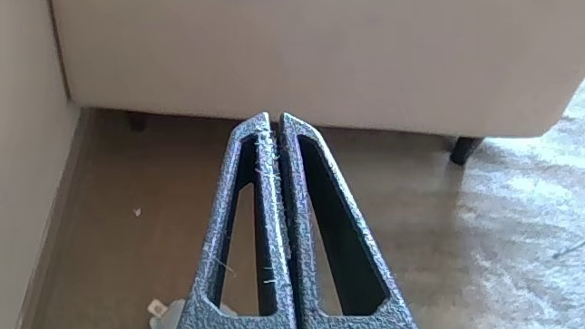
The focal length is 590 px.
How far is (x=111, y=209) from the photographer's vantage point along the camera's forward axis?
1.03 m

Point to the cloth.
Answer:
[167,316]

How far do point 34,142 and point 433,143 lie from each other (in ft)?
2.61

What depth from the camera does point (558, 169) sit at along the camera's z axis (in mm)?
1260

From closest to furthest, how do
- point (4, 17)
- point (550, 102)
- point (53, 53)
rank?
point (4, 17)
point (53, 53)
point (550, 102)

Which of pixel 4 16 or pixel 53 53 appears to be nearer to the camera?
pixel 4 16

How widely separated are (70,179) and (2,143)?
33.0 cm

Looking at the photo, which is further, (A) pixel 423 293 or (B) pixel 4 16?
(A) pixel 423 293

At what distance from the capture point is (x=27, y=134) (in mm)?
766

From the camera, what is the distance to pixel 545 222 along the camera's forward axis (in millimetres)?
1163

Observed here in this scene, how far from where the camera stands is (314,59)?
3.041ft

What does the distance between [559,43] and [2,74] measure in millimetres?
786

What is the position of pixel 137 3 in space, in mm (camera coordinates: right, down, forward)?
(-225, -232, 832)

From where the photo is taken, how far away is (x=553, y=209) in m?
1.19

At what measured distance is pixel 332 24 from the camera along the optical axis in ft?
2.89

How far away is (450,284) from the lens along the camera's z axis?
3.417 feet

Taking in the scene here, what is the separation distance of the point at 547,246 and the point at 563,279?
68mm

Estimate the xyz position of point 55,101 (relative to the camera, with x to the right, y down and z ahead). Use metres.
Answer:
(-0.378, -0.099, 0.903)
